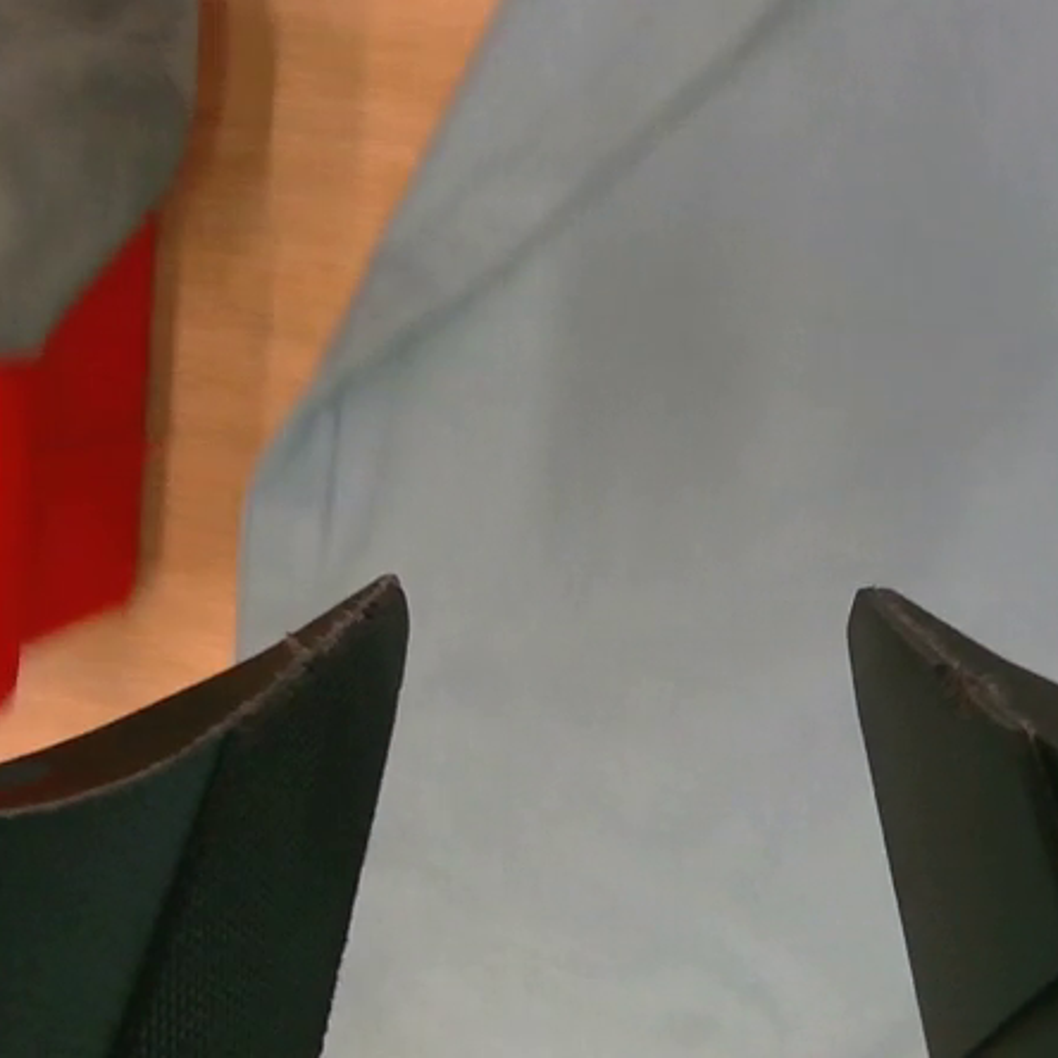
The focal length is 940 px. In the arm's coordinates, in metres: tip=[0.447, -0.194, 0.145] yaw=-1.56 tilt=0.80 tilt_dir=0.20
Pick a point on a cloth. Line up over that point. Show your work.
Cloth: pixel (954, 260)
Going straight down, the gripper lands at: (725, 512)
Error right in the picture ≈ 0.063 m
Error up in the picture ≈ 0.070 m
Picture right, in the arm's axes = (cos(yaw), sin(yaw)) = (cos(-1.56), sin(-1.56)) = (0.011, -1.000)
Picture up, in the arm's axes = (-sin(yaw), cos(yaw)) = (1.000, 0.011)
Move = error right × picture right + error up × picture up = 0.063 × (0.011, -1.000) + 0.070 × (1.000, 0.011) = (0.071, -0.062) m
Target = tip + move = (0.447, -0.194) + (0.071, -0.062) = (0.518, -0.256) m
Distance to move = √(0.071² + (-0.062)²) = 0.094 m
Lined up before moving (within 0.02 m)? 0.094 ≥ 0.02, so no
